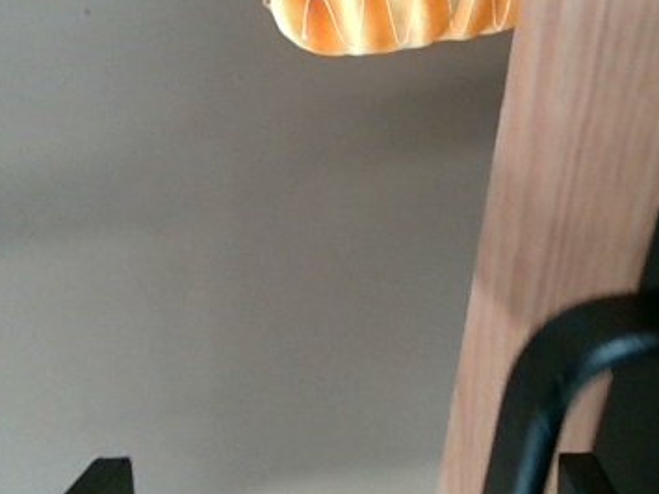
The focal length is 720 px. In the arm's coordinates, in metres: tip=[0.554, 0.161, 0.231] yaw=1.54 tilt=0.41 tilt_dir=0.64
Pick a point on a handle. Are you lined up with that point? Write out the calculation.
Handle: at (617, 396)
Where the gripper would land: (244, 98)
Error right in the picture ~ 0.057 m
Error up in the picture ~ 0.014 m, ignoring height (the point only appears below the landing spot because of the viewpoint)
Picture right, in the arm's axes = (cos(yaw), sin(yaw)) = (cos(1.54), sin(1.54)) = (0.031, 1.000)
Picture up, in the arm's axes = (-sin(yaw), cos(yaw)) = (-1.000, 0.031)
Move = error right * picture right + error up * picture up = 0.057 * (0.031, 1.000) + 0.014 * (-1.000, 0.031) = (-0.012, 0.057) m
Goal = tip + move = (0.554, 0.161) + (-0.012, 0.057) = (0.542, 0.218) m
Length of the move = sqrt((-0.012)**2 + 0.057**2) = 0.058 m
Lined up (within 0.02 m)? 0.058 >= 0.02, so no
